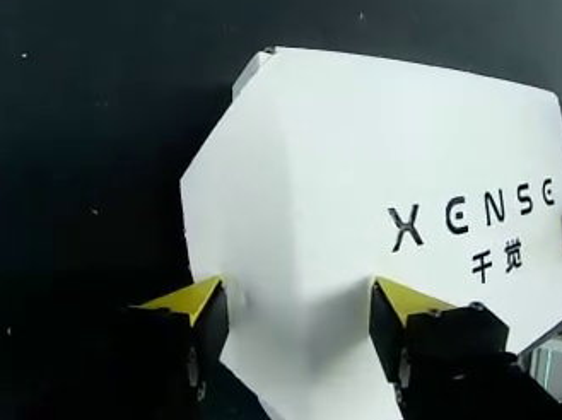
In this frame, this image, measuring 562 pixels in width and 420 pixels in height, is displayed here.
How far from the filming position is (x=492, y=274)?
0.458 ft

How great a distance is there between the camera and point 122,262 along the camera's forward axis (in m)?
0.130

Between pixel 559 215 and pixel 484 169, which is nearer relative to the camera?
pixel 484 169

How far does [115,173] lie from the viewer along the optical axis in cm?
13.0

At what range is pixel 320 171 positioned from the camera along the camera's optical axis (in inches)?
4.33

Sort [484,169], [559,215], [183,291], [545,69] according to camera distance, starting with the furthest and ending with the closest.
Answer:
[545,69] → [559,215] → [484,169] → [183,291]

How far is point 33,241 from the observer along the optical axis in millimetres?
118

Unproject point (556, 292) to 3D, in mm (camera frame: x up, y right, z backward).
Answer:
(-60, 167, -173)

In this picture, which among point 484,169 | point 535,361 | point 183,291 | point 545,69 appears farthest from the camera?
point 535,361

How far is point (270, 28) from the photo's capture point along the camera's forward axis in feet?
0.496

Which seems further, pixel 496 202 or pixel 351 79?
pixel 496 202

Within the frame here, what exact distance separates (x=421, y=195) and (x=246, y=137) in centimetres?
6.5

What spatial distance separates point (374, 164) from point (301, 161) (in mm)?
27

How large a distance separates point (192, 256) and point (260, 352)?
0.147 feet

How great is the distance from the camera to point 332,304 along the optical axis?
11.0 centimetres

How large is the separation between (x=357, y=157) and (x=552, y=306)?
0.172 meters

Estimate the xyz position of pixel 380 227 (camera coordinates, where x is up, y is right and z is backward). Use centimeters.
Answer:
(-0.6, 3.3, -11.7)

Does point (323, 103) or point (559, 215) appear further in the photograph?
point (559, 215)

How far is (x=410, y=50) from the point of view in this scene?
17.8 cm

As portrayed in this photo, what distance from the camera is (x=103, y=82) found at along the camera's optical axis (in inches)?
5.02

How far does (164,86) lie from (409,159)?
10.0 cm

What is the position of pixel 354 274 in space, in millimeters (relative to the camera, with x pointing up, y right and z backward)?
(-21, 23, -113)

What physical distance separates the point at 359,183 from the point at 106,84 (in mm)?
106
